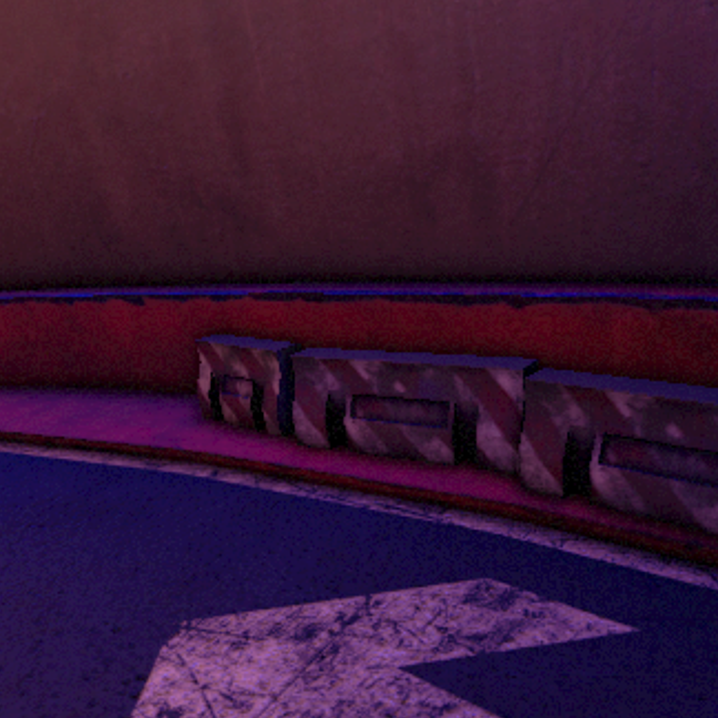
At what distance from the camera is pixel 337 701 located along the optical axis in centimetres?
365

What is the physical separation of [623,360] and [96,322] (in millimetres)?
7133

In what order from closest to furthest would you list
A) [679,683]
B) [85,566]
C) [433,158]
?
1. [679,683]
2. [85,566]
3. [433,158]

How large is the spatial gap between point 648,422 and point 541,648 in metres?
1.83

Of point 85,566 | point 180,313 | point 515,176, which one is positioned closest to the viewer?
point 85,566

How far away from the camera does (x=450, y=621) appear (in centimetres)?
417

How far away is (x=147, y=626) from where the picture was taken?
4.74 m

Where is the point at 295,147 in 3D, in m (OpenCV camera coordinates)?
(-0.60, -2.20, 8.57)

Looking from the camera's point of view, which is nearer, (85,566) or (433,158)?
(85,566)

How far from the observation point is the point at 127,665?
4.34 meters

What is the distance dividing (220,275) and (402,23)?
3.81 metres

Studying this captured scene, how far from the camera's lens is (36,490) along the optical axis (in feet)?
24.7

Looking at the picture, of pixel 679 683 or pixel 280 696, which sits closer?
pixel 679 683

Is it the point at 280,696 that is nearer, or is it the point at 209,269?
the point at 280,696

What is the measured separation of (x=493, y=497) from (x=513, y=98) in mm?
3683

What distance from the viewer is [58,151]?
34.8 ft

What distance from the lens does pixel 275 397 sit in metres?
7.54

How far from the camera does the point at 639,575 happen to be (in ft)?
14.1

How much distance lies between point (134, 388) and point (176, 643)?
6.32m

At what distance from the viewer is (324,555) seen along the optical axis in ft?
17.3

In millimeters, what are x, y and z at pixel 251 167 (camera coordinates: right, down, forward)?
(-1128, -2067, 8990)

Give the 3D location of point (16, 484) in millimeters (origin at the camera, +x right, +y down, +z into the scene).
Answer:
(-3431, 1367, 7813)

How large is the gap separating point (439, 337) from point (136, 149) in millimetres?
4811
